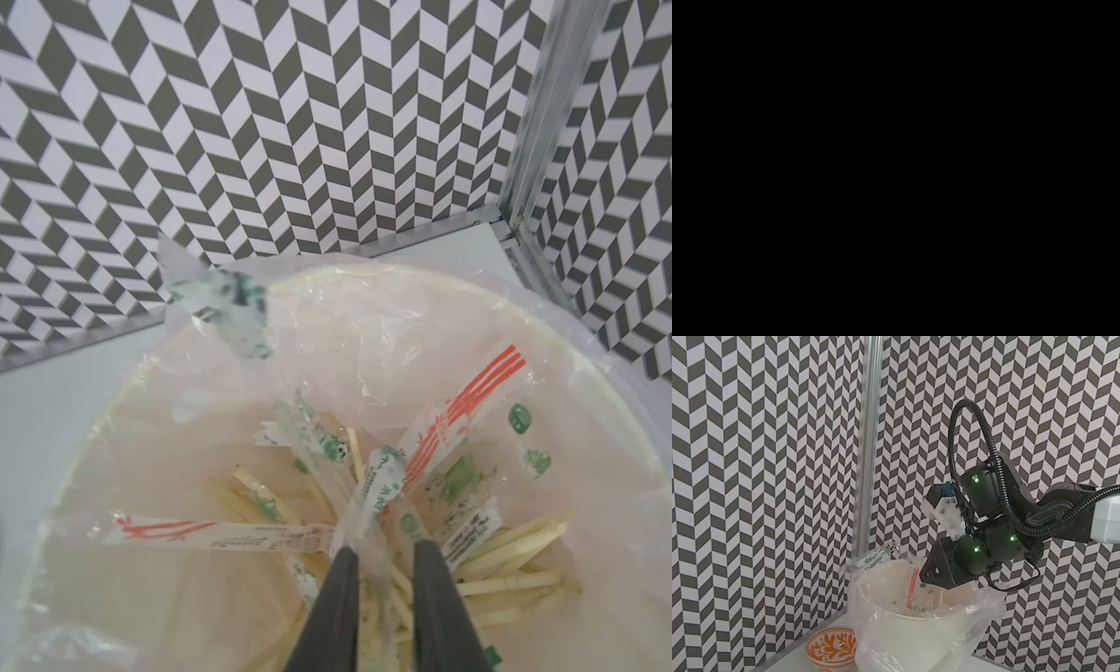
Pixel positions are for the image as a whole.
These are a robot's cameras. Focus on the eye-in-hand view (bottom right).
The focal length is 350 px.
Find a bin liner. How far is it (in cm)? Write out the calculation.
Location: (902, 663)
Edges: (848, 597), (969, 654)
Size in the image = sqrt((969 - 848)^2 + (654 - 597)^2) = 134 px
Physical size: about 19.0 cm
Distance = focal length * physical size / size in the image = 350 * 19.0 / 134 = 49.6 cm
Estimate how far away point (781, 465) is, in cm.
64.4
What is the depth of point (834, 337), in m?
0.694
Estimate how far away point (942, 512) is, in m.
0.535
